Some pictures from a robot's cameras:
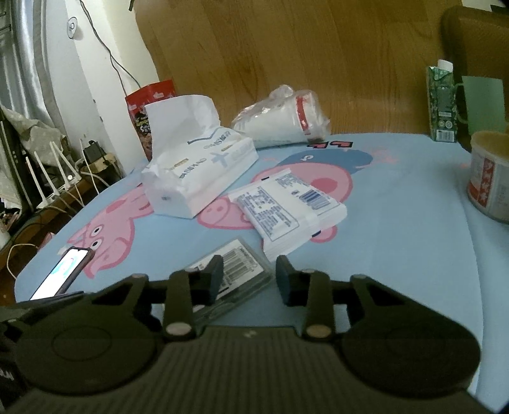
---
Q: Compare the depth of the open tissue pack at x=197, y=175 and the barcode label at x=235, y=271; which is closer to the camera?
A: Between the open tissue pack at x=197, y=175 and the barcode label at x=235, y=271, the lens is nearest to the barcode label.
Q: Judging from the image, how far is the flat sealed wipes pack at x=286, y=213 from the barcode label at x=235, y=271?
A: The real-world distance between the flat sealed wipes pack at x=286, y=213 and the barcode label at x=235, y=271 is approximately 6.5 cm.
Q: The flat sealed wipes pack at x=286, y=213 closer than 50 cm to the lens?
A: Yes.
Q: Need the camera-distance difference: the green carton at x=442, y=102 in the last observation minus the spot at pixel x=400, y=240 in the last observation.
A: Measured from the camera, the green carton at x=442, y=102 in the last observation sits behind the spot at pixel x=400, y=240 in the last observation by 9.4 cm.
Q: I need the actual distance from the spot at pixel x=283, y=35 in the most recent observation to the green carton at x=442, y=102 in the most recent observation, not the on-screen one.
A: The vector from the spot at pixel x=283, y=35 in the most recent observation to the green carton at x=442, y=102 in the most recent observation has a length of 31.2 cm.
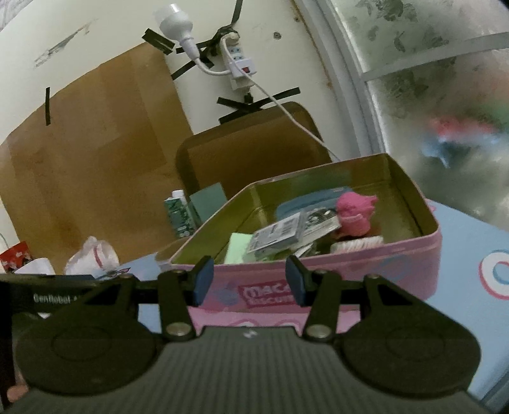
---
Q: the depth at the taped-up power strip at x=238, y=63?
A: In camera coordinates, the taped-up power strip at x=238, y=63 has a depth of 47.9 cm.
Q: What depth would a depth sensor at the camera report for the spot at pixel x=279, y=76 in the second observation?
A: The distance from the camera to the spot at pixel x=279, y=76 in the second observation comes out to 56.5 cm.
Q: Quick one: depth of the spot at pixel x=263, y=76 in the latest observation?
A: The spot at pixel x=263, y=76 in the latest observation has a depth from the camera of 56.0 cm.
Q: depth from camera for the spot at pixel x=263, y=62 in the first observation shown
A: The depth of the spot at pixel x=263, y=62 in the first observation shown is 42.8 cm.
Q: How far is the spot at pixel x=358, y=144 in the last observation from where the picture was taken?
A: Along the camera's viewing axis, the spot at pixel x=358, y=144 in the last observation is 59.4 cm out.
